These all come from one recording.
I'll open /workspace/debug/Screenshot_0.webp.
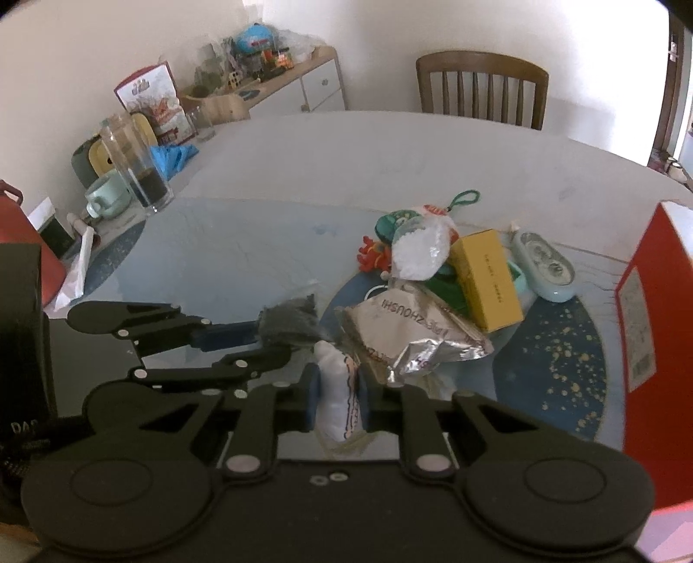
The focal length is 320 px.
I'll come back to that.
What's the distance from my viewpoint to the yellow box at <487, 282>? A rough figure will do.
Approximately 21 cm
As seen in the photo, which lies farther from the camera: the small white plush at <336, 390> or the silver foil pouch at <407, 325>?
The silver foil pouch
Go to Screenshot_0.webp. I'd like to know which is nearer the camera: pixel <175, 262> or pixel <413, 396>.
Pixel <413, 396>
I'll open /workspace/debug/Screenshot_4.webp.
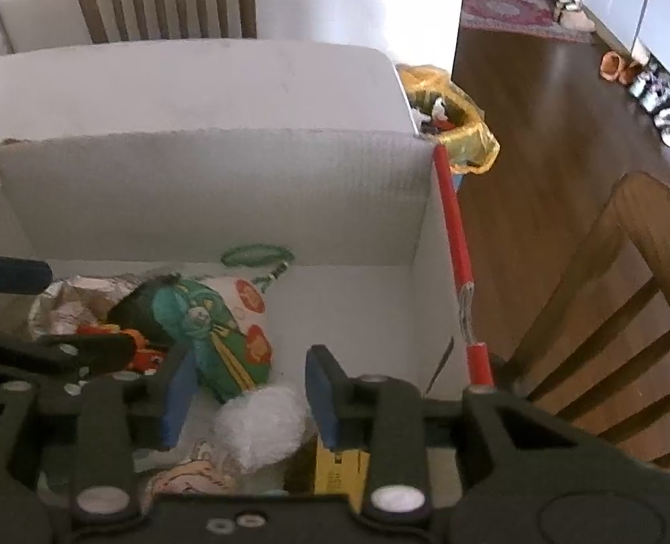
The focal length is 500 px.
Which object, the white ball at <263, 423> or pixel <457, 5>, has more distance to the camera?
Pixel <457, 5>
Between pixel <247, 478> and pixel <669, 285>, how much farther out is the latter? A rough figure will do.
Approximately 15 cm
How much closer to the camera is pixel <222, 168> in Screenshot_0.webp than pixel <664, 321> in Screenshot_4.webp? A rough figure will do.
68 cm
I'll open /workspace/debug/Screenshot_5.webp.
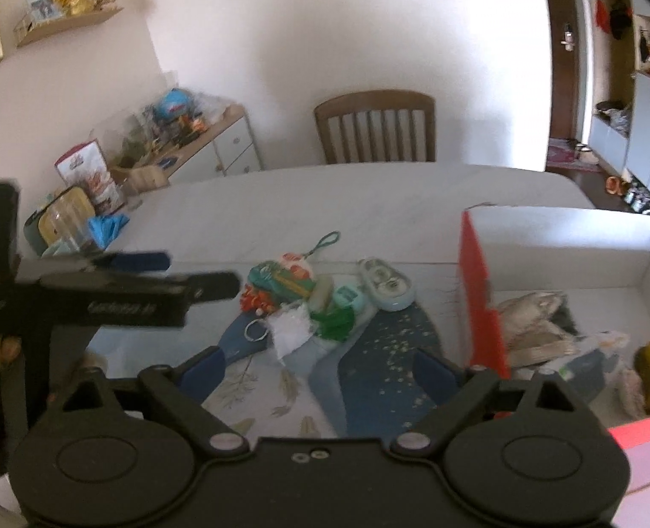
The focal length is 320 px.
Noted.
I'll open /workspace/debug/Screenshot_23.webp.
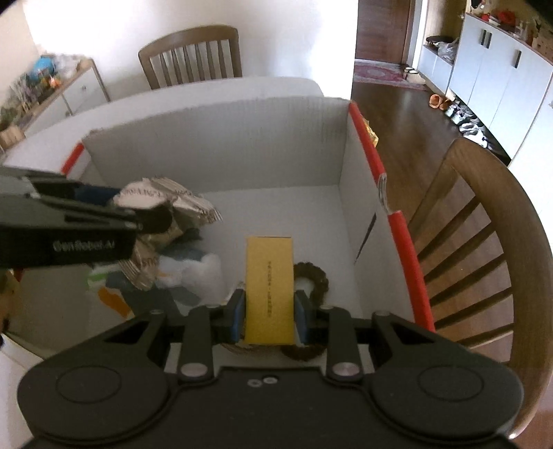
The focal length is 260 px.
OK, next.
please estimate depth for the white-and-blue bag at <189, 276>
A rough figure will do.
Approximately 17 cm
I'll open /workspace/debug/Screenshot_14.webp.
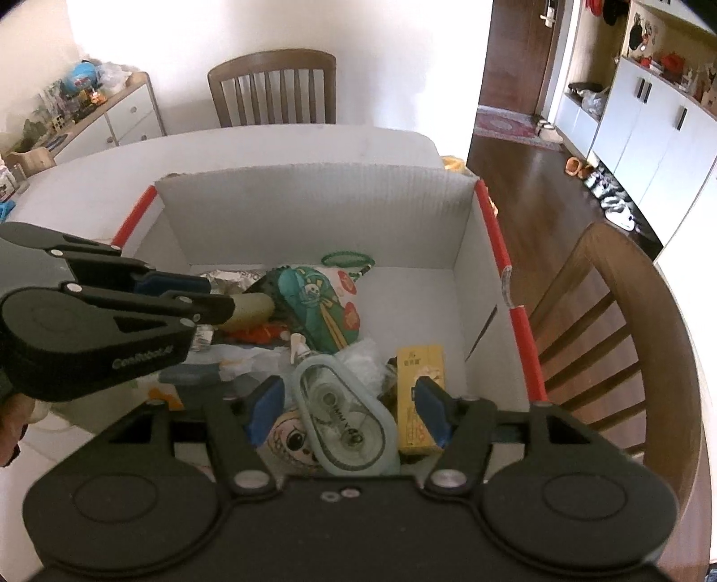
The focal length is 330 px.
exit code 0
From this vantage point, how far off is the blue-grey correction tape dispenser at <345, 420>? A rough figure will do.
Approximately 19 cm
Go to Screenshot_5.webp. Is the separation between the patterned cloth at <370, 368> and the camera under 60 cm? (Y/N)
Y
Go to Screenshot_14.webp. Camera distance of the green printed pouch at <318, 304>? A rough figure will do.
Approximately 23 cm
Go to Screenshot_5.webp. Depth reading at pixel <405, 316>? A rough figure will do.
Approximately 33 cm
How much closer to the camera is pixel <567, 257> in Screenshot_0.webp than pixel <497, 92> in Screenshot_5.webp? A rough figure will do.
73 cm
